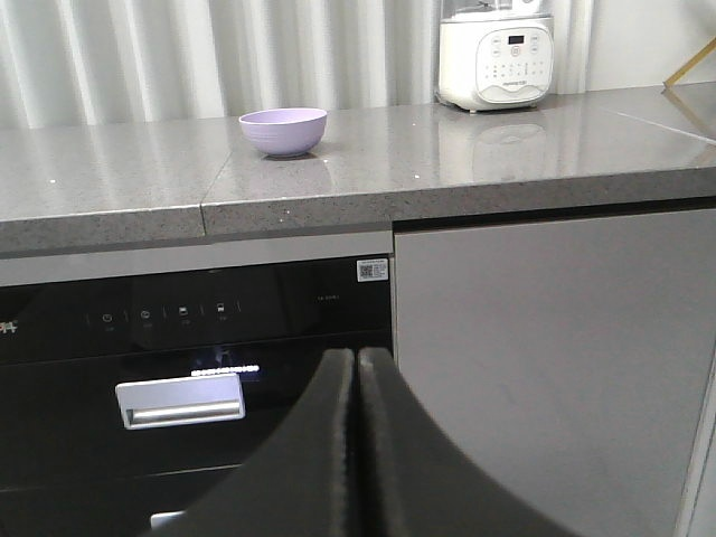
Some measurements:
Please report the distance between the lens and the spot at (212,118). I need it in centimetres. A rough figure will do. About 123 centimetres from the camera.
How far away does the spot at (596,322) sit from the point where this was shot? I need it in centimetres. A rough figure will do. Its depth is about 77 centimetres.
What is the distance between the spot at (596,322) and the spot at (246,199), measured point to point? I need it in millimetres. Approximately 504 millimetres.
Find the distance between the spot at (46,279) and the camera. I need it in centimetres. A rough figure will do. 68 centimetres from the camera.
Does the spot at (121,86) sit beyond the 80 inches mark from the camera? no
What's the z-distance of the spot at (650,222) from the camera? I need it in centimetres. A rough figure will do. Maybe 72 centimetres.
